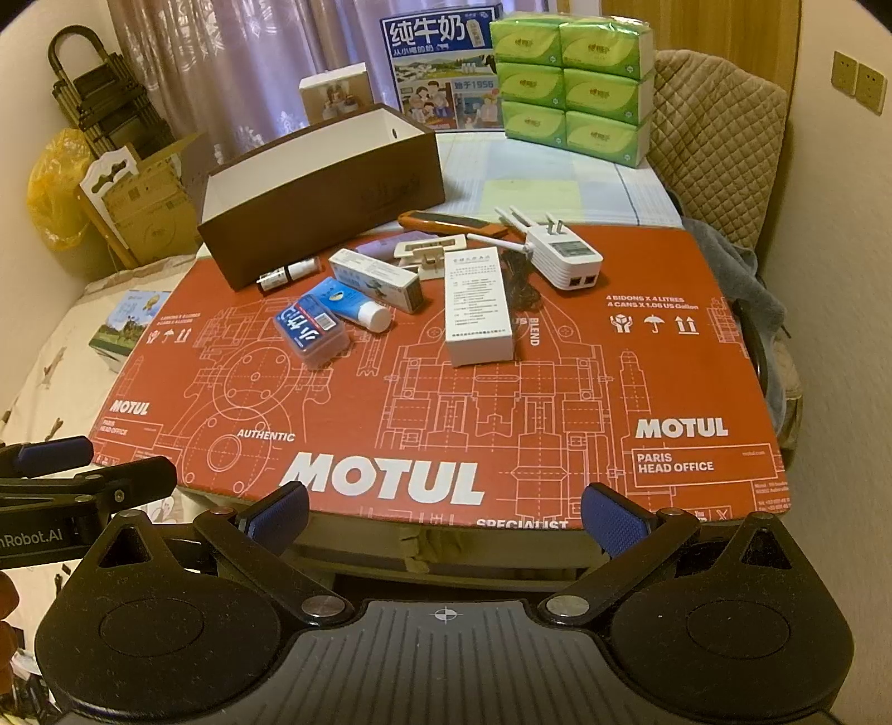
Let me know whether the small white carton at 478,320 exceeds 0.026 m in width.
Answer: Yes
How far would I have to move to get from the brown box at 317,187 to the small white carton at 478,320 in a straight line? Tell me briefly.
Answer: Around 0.296 m, point to point.
